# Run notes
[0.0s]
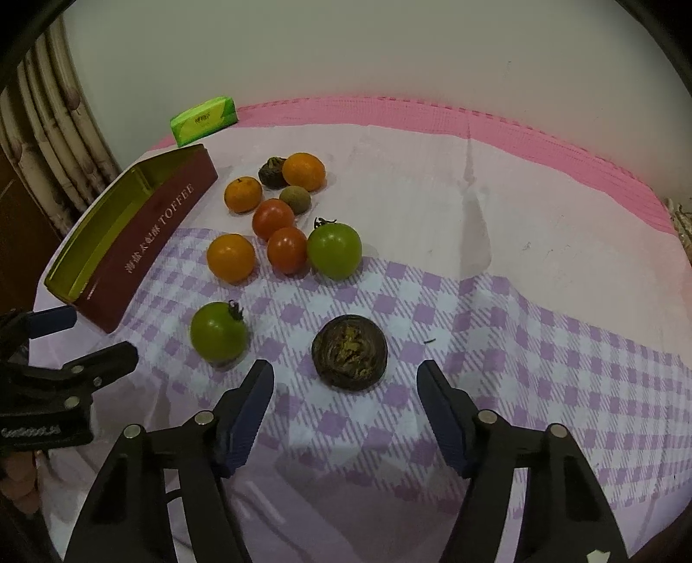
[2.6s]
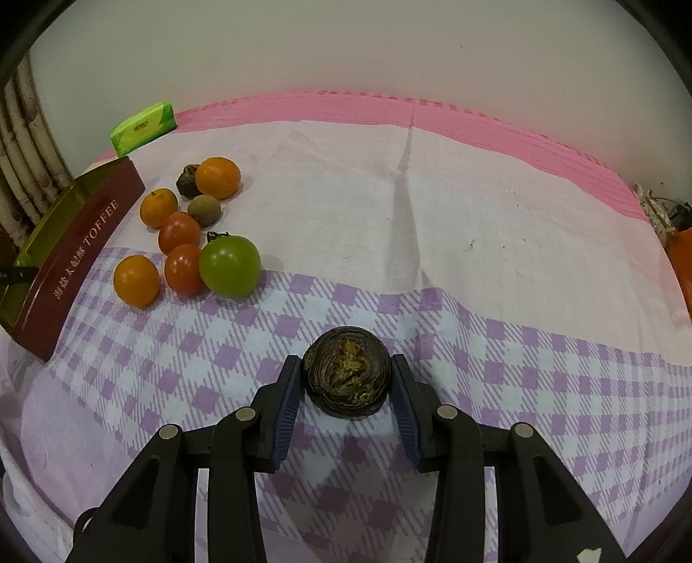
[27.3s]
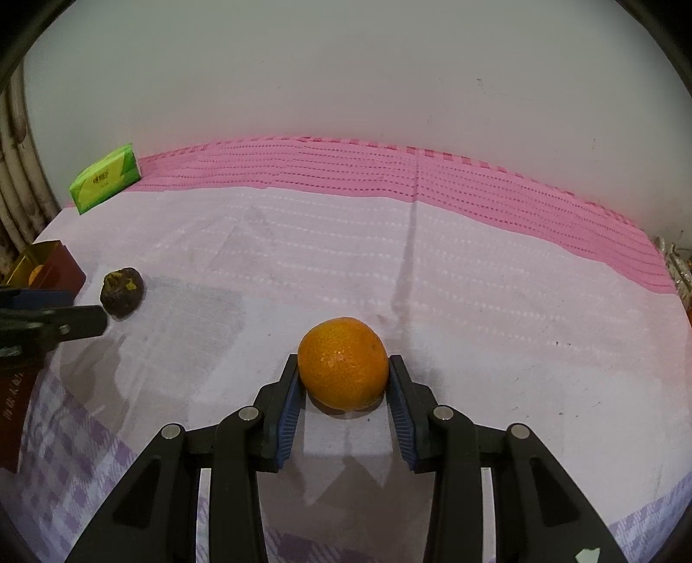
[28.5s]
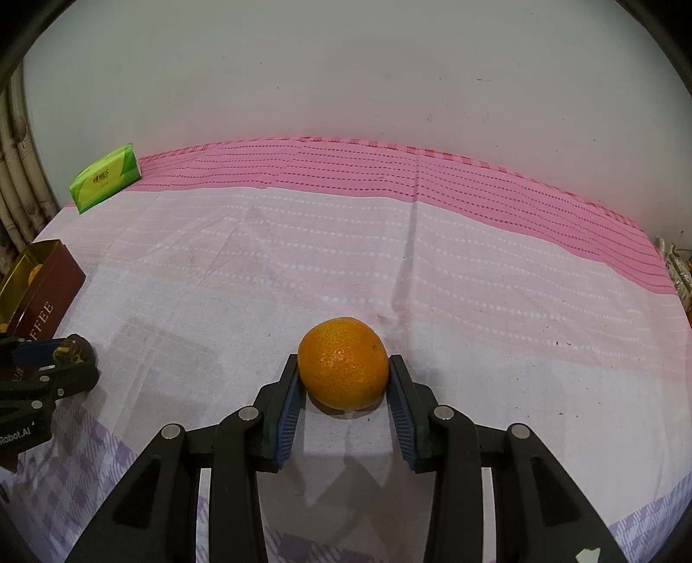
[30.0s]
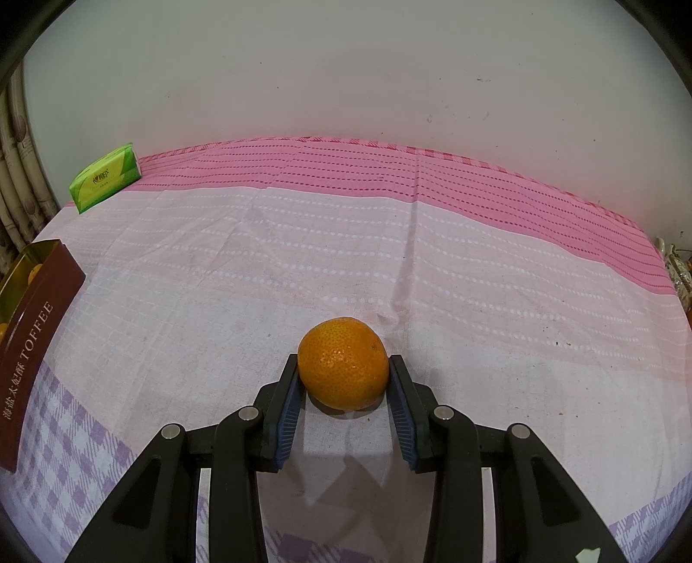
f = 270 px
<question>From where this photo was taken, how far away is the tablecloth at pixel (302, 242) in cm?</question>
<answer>18.6 centimetres</answer>
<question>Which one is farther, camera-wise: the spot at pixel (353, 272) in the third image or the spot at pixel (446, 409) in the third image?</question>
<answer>The spot at pixel (353, 272) in the third image</answer>
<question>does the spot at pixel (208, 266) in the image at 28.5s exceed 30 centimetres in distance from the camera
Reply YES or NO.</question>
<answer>NO</answer>
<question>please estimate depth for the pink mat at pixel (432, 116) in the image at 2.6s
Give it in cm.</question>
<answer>30.5 centimetres</answer>
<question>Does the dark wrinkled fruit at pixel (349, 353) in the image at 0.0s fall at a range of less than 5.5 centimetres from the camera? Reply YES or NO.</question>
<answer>NO</answer>
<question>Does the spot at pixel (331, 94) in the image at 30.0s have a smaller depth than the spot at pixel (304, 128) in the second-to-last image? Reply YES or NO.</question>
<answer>YES</answer>
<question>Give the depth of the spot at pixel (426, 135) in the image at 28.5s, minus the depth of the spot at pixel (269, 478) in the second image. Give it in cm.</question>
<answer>20.2 centimetres</answer>
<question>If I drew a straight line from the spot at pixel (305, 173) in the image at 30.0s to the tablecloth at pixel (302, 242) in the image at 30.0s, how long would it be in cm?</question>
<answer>11.8 centimetres</answer>
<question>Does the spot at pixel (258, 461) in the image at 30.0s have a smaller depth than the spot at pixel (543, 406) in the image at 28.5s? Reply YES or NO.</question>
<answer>YES</answer>
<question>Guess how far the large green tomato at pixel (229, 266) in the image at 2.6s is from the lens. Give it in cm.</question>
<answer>12.7 centimetres</answer>
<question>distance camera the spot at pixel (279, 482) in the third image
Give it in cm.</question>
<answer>9.1 centimetres</answer>
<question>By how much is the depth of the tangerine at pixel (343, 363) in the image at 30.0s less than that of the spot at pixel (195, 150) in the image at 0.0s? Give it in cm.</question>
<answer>16.5 centimetres</answer>
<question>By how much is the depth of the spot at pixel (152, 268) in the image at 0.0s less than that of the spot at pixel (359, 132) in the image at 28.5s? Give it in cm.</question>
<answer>10.8 centimetres</answer>
